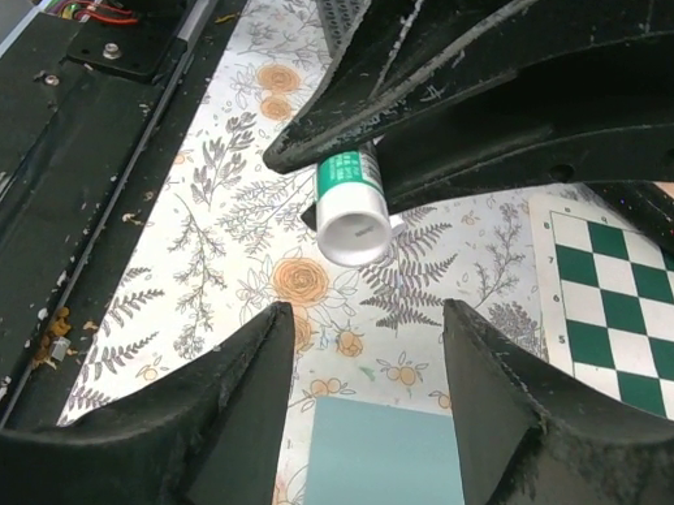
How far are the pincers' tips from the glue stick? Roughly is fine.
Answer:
1 inch
